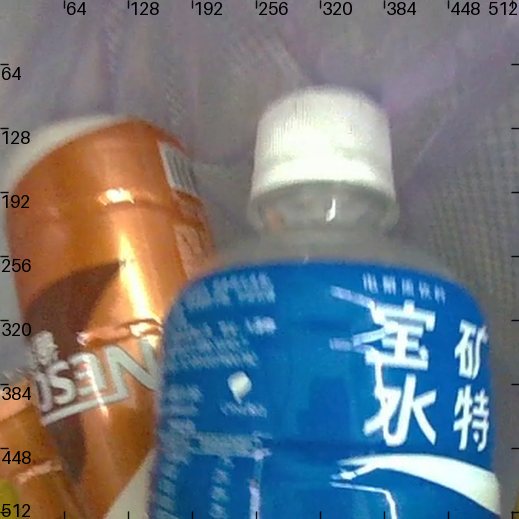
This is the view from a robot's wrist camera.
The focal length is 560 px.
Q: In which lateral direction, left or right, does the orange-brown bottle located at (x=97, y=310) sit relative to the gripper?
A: Left.
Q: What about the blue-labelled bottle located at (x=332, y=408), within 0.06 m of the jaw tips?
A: Yes.
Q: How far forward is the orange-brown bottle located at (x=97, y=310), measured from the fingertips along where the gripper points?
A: 0.045 m.
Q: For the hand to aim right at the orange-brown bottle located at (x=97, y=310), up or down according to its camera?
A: Up.
